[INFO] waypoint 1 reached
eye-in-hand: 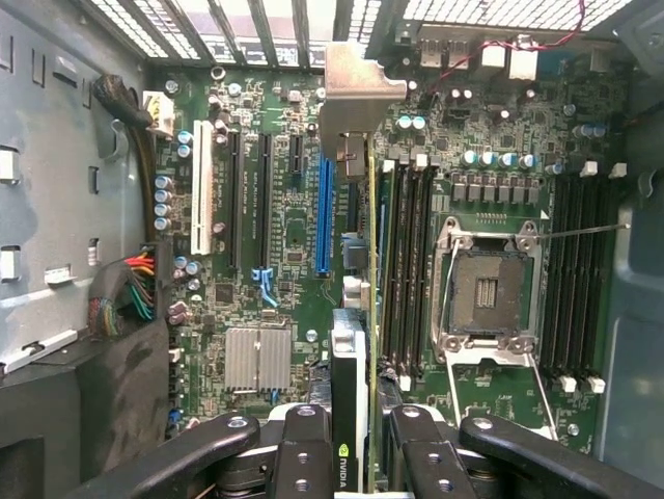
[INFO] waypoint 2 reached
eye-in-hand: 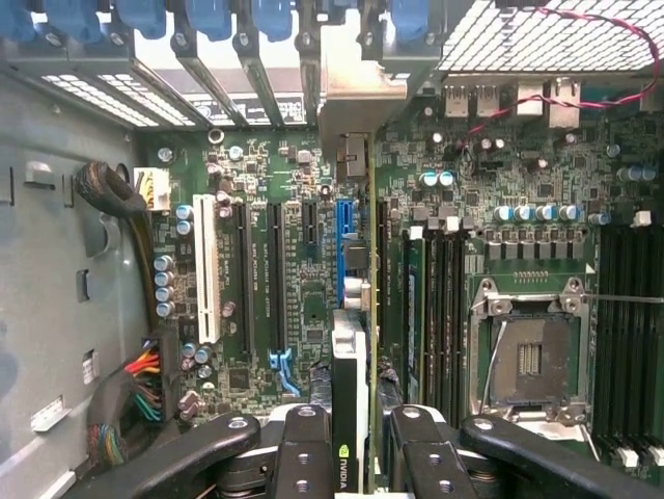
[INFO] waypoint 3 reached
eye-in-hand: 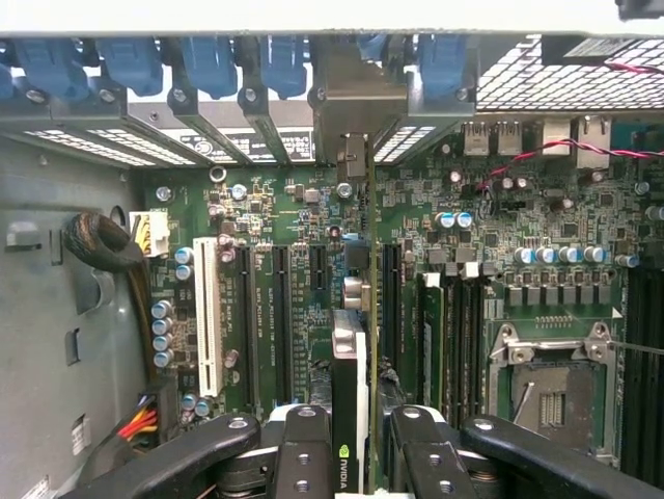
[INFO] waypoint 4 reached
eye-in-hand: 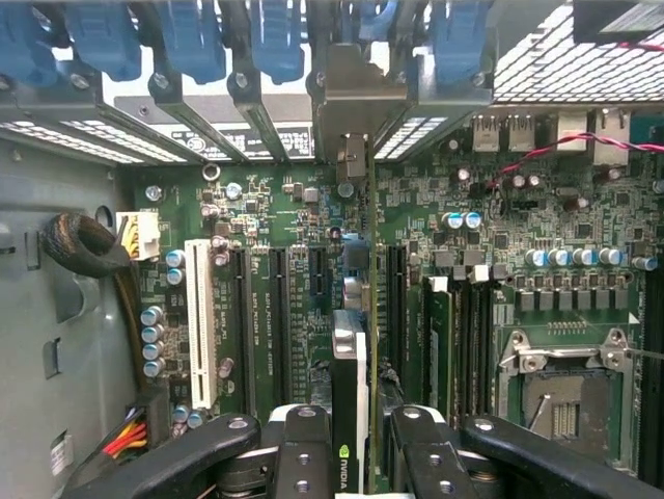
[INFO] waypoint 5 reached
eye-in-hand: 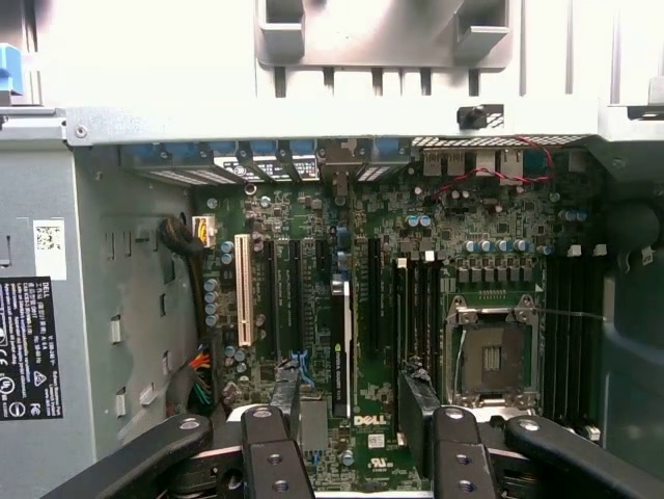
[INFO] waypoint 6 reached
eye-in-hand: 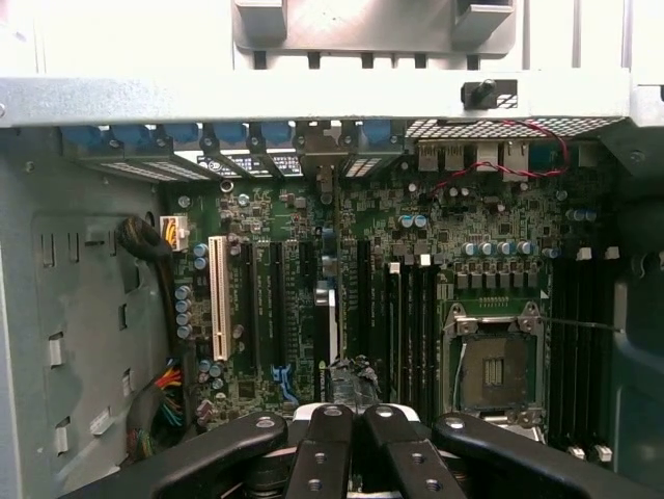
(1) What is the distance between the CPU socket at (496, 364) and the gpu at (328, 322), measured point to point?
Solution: 0.152 metres
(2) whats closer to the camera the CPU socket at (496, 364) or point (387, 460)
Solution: point (387, 460)
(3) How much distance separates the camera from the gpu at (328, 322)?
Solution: 0.224 metres
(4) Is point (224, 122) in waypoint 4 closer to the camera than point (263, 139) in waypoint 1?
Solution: yes
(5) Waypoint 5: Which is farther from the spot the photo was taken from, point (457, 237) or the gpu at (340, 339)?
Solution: point (457, 237)
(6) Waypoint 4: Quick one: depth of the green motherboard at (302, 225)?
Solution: 0.215 metres
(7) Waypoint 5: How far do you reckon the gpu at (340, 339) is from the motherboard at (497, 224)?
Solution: 0.162 metres
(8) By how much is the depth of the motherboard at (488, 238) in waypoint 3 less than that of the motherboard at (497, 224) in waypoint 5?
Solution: 0.092 metres
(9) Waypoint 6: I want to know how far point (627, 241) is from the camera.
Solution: 0.284 metres
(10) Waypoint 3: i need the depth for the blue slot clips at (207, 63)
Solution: 0.102 metres
